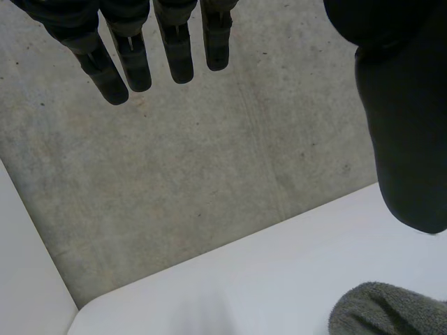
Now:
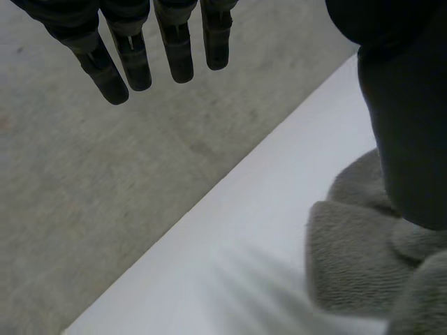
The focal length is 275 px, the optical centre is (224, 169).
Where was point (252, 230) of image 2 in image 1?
[313, 285]
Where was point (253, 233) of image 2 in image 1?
[314, 288]
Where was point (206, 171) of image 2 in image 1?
[281, 204]
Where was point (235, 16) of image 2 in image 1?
hidden
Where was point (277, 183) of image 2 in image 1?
[351, 248]
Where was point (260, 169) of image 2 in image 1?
[336, 226]
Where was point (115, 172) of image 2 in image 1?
[205, 176]
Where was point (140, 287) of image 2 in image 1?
[191, 286]
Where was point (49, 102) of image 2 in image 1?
[178, 100]
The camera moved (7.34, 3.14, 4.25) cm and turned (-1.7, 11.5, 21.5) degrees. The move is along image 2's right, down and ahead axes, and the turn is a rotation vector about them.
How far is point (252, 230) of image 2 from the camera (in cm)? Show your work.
Match in image 1: (313, 285)
Lens distortion: small
With the camera's turn undone = (313, 285) rotated by (1.7, -11.5, -21.5) degrees = (288, 242)
Parallax in x = 288 - 252 = 36 px
Pixels from centre = 288 - 224 = 64 px
Depth = (focal length * move right - pixels from centre * move ahead) / parallax = (275 * 7.34 - 64 * 4.25) / 36 = (2018.5 - 272) / 36 = 1746.5 / 36 = 48.5 cm
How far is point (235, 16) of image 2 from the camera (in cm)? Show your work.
Match in image 1: hidden, so can't triangulate
Depth by eye: about 72.0 cm
